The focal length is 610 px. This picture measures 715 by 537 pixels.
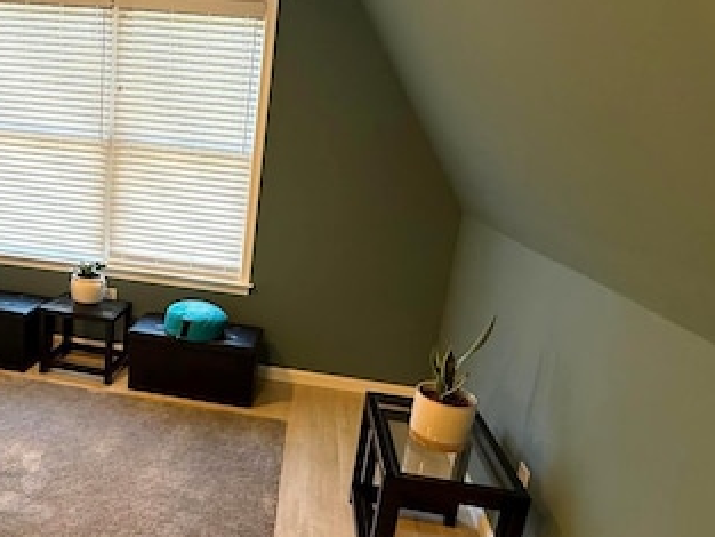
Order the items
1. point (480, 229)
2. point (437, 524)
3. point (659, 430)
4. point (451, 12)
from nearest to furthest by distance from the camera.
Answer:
point (659, 430) → point (451, 12) → point (437, 524) → point (480, 229)

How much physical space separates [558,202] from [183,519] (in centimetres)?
172

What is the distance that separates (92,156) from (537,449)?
9.27 feet

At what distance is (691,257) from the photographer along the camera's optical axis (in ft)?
4.40

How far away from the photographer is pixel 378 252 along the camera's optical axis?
363cm

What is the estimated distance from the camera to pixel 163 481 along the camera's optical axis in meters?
2.49

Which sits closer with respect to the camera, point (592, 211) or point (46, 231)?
point (592, 211)

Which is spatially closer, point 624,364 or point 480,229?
point 624,364

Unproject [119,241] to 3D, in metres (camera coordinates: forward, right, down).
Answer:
(3.60, -1.49, -0.17)

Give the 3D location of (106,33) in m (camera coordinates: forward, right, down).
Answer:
(3.31, -1.45, -1.35)

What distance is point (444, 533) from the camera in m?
2.58

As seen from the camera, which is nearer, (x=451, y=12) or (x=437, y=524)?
(x=451, y=12)

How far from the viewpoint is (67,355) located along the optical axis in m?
3.54

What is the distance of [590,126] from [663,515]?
2.86ft

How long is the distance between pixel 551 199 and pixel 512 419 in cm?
89

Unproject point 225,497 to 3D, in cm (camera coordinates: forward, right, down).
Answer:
(247, -56, 95)

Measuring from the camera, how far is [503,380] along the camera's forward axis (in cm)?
262

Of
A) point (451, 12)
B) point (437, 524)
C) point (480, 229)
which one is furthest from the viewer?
point (480, 229)

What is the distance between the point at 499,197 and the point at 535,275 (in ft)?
1.11

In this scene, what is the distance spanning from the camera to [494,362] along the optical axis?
275 cm

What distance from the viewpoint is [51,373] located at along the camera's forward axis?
10.7ft

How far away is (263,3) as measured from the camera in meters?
3.33

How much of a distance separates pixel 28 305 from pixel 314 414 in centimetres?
178
